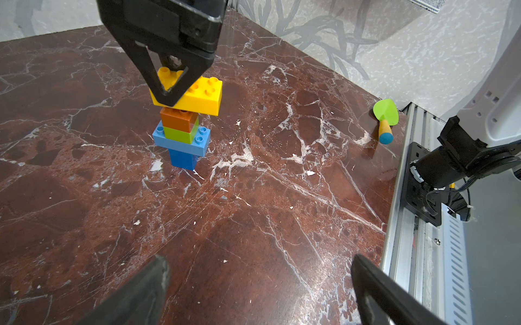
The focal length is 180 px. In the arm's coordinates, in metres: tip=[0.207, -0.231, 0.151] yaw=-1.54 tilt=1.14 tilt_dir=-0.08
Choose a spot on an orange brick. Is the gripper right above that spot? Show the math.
Orange brick: pixel (180, 120)
Spot straight below the gripper: (231, 290)
Error right in the image ~ -0.080 m
Error up in the image ~ 0.140 m
Image right, in the arm's axes = (cos(yaw), sin(yaw)) = (cos(-1.54), sin(-1.54)) = (0.031, -1.000)
Image up, in the arm's axes = (-sin(yaw), cos(yaw)) = (1.000, 0.031)
Move = error right * image right + error up * image up = -0.080 * (0.031, -1.000) + 0.140 * (1.000, 0.031) = (0.138, 0.084) m
New position = tip + move = (0.207, -0.231) + (0.138, 0.084) = (0.345, -0.147) m
Length of the move = sqrt(0.138**2 + 0.084**2) = 0.162 m
Lined up (within 0.02 m)? 0.162 >= 0.02, so no
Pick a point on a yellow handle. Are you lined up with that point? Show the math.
Yellow handle: pixel (384, 131)
Spot straight below the gripper: (231, 290)
Error right in the image ~ 0.301 m
Error up in the image ~ 0.270 m
Image right, in the arm's axes = (cos(yaw), sin(yaw)) = (cos(-1.54), sin(-1.54)) = (0.031, -1.000)
Image up, in the arm's axes = (-sin(yaw), cos(yaw)) = (1.000, 0.031)
Move = error right * image right + error up * image up = 0.301 * (0.031, -1.000) + 0.270 * (1.000, 0.031) = (0.279, -0.293) m
New position = tip + move = (0.207, -0.231) + (0.279, -0.293) = (0.486, -0.524) m
Length of the move = sqrt(0.279**2 + (-0.293)**2) = 0.405 m
Lined up (within 0.02 m)? 0.405 >= 0.02, so no
